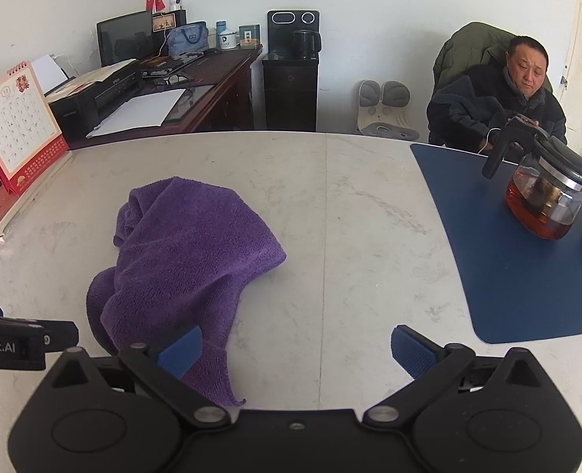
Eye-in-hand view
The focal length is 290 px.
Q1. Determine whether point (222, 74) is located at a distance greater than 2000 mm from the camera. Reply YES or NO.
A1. NO

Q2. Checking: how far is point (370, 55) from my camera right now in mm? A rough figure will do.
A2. 1586

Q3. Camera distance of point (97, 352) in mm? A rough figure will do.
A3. 234

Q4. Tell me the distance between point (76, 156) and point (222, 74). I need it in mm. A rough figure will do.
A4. 644

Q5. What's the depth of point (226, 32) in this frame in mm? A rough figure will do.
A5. 1424

